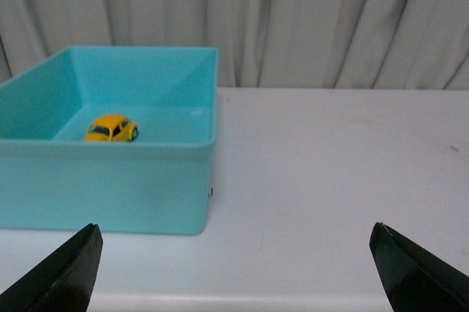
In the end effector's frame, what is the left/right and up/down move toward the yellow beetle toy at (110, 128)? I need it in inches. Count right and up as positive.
[-5.2, -5.1]

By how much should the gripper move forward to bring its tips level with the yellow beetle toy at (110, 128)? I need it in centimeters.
34.4

